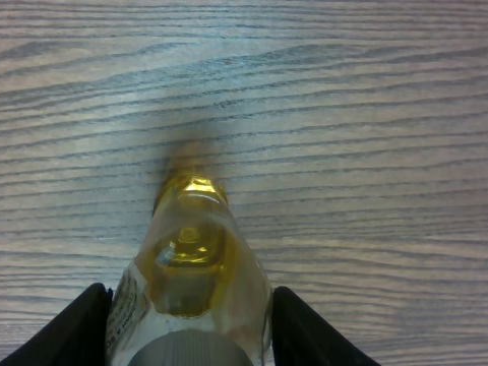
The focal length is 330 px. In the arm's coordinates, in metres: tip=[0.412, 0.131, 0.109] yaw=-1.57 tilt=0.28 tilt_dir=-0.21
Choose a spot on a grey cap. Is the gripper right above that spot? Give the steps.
Grey cap: at (187, 347)
Where the gripper would land: (189, 209)
Offset right in the picture ≈ -0.004 m
Offset up in the picture ≈ 0.006 m (as if seen from straight overhead; perspective puts the point's pixel below the landing spot)
Picture right, in the arm's axes = (cos(yaw), sin(yaw)) = (cos(-1.57), sin(-1.57)) = (0.001, -1.000)
Picture up, in the arm's axes = (-sin(yaw), cos(yaw)) = (1.000, 0.001)
Move = offset right * picture right + offset up * picture up = -0.004 * (0.001, -1.000) + 0.006 * (1.000, 0.001) = (0.006, 0.004) m
New position = tip + move = (0.412, 0.131) + (0.006, 0.004) = (0.418, 0.135) m
Length of the move = sqrt(0.006^2 + 0.004^2) = 0.007 m
Lined up (within 0.02 m)? 0.007 < 0.02, so yes
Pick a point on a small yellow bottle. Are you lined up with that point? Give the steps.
Small yellow bottle: at (194, 286)
Where the gripper would land: (189, 209)
Offset right in the picture ≈ -0.002 m
Offset up in the picture ≈ 0.012 m (as if seen from straight overhead; perspective puts the point's pixel below the landing spot)
Picture right, in the arm's axes = (cos(yaw), sin(yaw)) = (cos(-1.57), sin(-1.57)) = (0.001, -1.000)
Picture up, in the arm's axes = (-sin(yaw), cos(yaw)) = (1.000, 0.001)
Move = offset right * picture right + offset up * picture up = -0.002 * (0.001, -1.000) + 0.012 * (1.000, 0.001) = (0.012, 0.002) m
New position = tip + move = (0.412, 0.131) + (0.012, 0.002) = (0.424, 0.133) m
Length of the move = sqrt(0.012^2 + 0.002^2) = 0.012 m
Lined up (within 0.02 m)? 0.012 < 0.02, so yes
